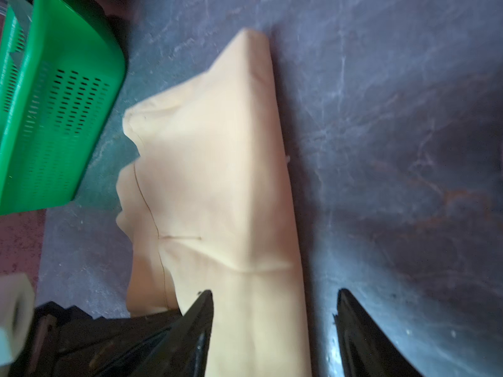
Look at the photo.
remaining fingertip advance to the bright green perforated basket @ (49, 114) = 22 cm
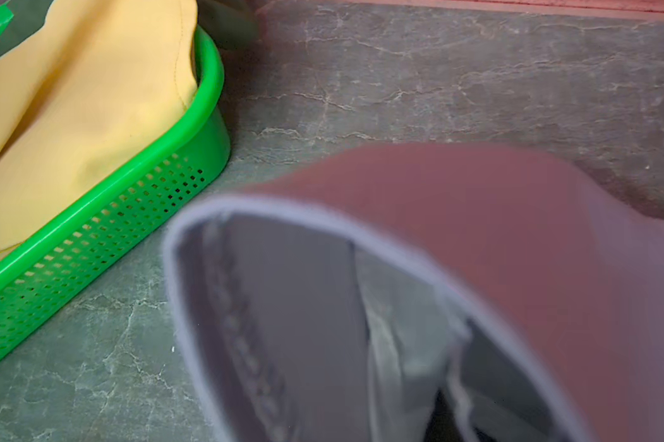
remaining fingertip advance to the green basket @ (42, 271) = 18 cm
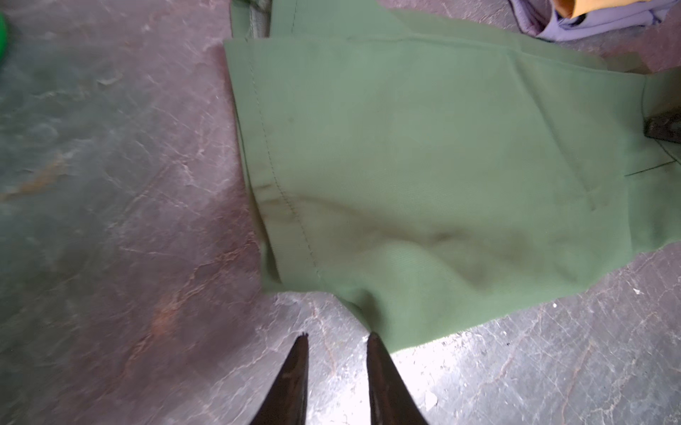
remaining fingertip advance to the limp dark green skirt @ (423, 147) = 11 cm
